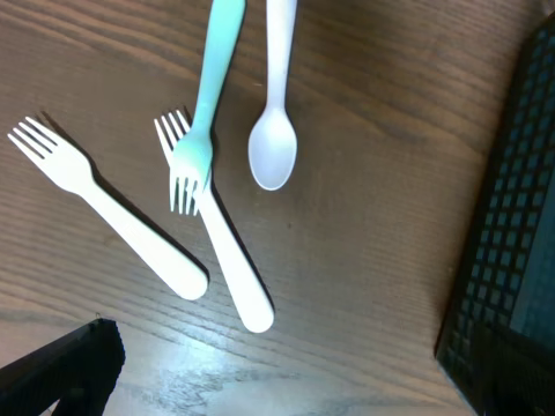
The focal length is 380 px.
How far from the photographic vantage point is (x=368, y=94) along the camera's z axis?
27.0 cm

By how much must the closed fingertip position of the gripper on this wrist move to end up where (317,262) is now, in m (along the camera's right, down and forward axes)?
(0.026, 0.005, 0.173)

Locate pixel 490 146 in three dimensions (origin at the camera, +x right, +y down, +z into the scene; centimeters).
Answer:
(16.0, -4.6, 27.4)

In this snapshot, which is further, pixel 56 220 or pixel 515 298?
pixel 56 220

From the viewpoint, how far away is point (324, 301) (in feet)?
0.879

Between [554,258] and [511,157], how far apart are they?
0.305ft

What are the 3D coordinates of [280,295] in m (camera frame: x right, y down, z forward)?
(0.002, 0.062, 0.266)

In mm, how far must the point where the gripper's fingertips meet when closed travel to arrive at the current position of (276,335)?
180

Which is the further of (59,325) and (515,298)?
(59,325)

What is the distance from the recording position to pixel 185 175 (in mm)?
249

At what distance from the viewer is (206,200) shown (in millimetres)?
259

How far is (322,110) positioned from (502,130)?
0.435ft

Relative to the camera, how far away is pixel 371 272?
0.269 m

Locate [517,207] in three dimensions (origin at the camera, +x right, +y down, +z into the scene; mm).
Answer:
(146, 0, 221)

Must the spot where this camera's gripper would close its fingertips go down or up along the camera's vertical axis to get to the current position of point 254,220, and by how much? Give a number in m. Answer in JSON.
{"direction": "up", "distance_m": 0.025}

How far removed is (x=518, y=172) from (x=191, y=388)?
0.262m

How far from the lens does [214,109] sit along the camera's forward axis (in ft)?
0.862

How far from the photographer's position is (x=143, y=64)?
0.263 metres

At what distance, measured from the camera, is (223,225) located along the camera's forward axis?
26.1 cm

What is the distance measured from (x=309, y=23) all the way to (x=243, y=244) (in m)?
0.165

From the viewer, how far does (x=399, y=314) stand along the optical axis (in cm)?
27.0

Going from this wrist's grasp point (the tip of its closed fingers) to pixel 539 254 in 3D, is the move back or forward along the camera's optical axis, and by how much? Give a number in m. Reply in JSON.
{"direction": "forward", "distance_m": 0.100}

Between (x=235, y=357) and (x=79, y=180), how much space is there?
16.1cm

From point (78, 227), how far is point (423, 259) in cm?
24.5
